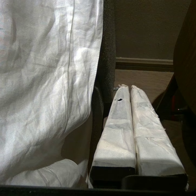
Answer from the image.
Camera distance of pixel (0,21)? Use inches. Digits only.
5.8
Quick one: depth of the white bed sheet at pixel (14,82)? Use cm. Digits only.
15.7
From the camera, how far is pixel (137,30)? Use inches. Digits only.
26.5
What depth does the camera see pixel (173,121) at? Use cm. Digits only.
73.3
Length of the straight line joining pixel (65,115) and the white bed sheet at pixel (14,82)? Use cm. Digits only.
5.8
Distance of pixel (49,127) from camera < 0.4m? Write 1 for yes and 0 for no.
1
